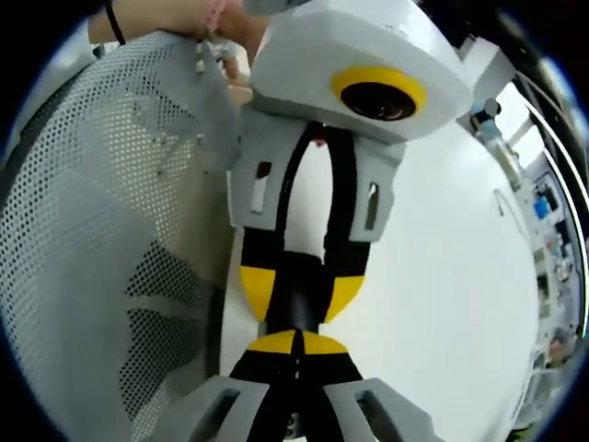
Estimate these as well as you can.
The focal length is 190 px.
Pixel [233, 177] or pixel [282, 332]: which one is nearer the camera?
pixel [233, 177]
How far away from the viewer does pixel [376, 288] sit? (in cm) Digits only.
16.3
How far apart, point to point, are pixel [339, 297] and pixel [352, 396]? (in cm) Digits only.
7.2
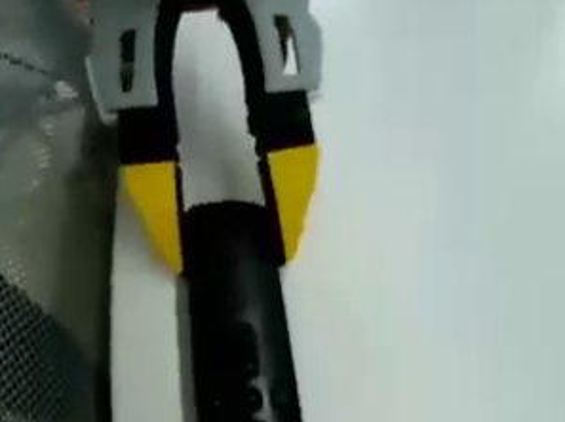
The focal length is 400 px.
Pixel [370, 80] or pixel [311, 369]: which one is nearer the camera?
pixel [311, 369]
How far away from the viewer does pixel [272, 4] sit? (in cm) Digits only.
14.1
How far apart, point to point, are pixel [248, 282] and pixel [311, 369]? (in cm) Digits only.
4.3
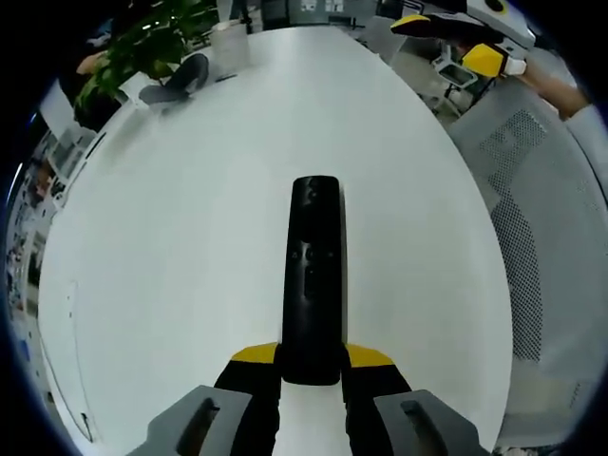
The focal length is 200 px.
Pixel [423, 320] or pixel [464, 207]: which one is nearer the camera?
pixel [423, 320]
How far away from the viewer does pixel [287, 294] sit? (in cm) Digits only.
12.1
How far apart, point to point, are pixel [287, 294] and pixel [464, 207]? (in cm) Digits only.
19.1
